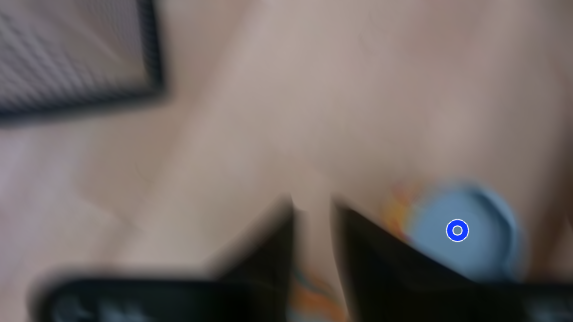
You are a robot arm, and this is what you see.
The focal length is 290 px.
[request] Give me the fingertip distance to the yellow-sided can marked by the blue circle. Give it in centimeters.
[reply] around 10.2 centimeters
